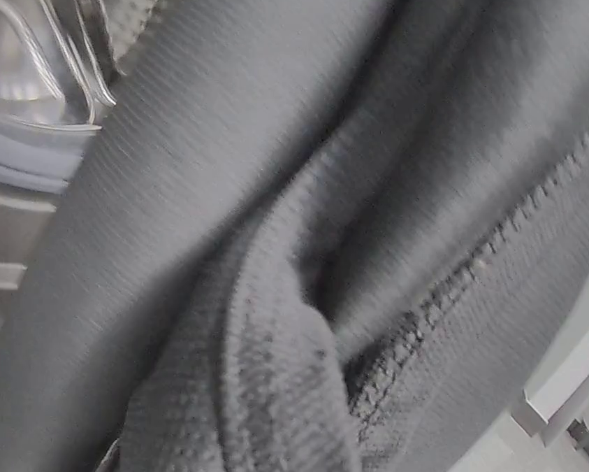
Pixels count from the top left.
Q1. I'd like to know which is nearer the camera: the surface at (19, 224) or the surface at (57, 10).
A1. the surface at (19, 224)

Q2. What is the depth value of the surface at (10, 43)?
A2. about 305 mm

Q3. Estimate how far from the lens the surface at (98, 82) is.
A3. about 424 mm

